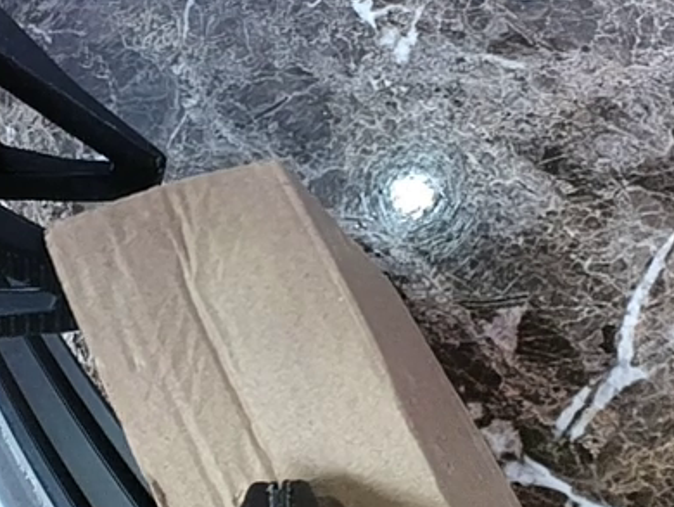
How far does the spot at <166, 355> lie from the point of view of this shot? Answer in a sentence.
The spot at <166, 355> has a depth from the camera of 0.107m.
Which is farther out, the spot at <201, 192> or the spot at <555, 66>? Answer in a sentence.
Between the spot at <201, 192> and the spot at <555, 66>, the more distant from the lens is the spot at <555, 66>.
Not the pixel distance, the real one: how far is the spot at <555, 66> from the spot at <571, 421>? Answer in a sentence.
As the crow flies, the spot at <555, 66> to the spot at <571, 421> is 0.120m.
Give me the range from the camera to the spot at <519, 279>. Answer in a sentence.
The distance from the camera to the spot at <519, 279> is 0.184m.
